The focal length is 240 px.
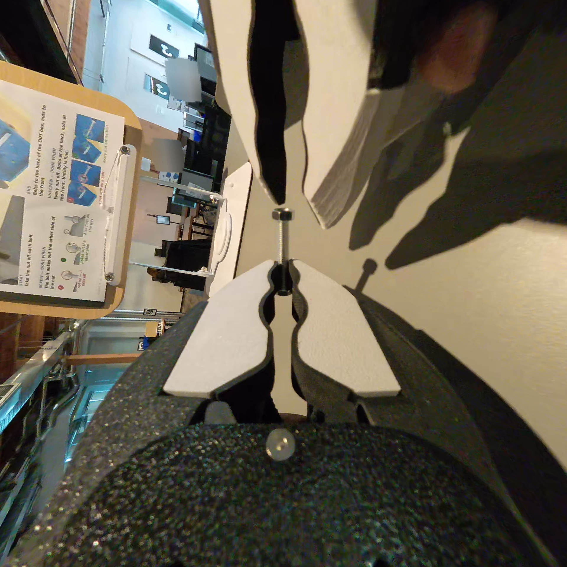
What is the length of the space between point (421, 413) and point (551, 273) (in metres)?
0.067

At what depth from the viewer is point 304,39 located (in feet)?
0.214

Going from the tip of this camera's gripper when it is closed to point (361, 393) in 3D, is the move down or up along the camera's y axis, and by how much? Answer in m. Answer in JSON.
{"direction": "down", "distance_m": 0.039}

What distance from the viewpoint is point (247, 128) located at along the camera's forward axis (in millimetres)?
102

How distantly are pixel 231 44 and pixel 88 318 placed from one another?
1.435 feet

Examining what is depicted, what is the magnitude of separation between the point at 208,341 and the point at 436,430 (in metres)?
0.067

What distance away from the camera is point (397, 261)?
12.7 cm

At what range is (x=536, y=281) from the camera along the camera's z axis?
3.19 inches

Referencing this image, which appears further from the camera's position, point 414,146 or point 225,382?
point 414,146

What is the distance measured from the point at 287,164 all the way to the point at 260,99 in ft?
0.539

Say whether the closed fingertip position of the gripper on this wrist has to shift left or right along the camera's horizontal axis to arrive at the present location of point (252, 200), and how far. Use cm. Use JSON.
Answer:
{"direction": "left", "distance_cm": 4.2}

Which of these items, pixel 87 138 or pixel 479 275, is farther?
pixel 87 138

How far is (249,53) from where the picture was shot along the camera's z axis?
0.270 ft

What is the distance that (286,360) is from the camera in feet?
0.682

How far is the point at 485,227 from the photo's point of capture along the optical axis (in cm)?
9.5

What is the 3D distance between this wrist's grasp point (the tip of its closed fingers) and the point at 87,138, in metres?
0.404

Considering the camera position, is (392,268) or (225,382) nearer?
(225,382)

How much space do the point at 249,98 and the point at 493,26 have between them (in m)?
0.110

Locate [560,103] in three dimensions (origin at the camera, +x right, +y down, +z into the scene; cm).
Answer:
(9.5, -6.1, 8.1)

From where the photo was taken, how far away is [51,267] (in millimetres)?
353

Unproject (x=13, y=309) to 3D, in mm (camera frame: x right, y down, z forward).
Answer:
(-399, 39, 352)

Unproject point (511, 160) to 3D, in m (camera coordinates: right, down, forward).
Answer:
(0.087, -0.047, 0.091)

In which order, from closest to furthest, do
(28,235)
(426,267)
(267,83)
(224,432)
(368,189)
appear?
(224,432)
(267,83)
(426,267)
(368,189)
(28,235)

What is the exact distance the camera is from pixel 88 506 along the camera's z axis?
42 mm

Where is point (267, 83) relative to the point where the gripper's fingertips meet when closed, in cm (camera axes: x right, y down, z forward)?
(-0.6, -6.7, -5.2)

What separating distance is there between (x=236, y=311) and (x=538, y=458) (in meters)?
0.110

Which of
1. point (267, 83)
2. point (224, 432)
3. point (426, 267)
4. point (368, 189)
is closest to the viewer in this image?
point (224, 432)
